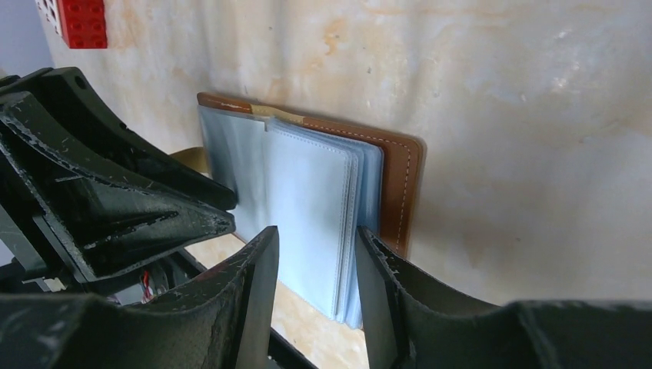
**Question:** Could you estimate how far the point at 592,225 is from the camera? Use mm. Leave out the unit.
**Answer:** 95

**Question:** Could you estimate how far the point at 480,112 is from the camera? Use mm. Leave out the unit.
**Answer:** 107

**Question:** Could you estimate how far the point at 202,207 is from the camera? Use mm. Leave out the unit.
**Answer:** 190

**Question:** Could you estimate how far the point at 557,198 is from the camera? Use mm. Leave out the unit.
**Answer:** 99

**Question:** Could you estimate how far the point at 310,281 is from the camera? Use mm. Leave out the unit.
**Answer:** 181

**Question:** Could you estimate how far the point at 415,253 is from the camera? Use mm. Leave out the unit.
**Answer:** 141

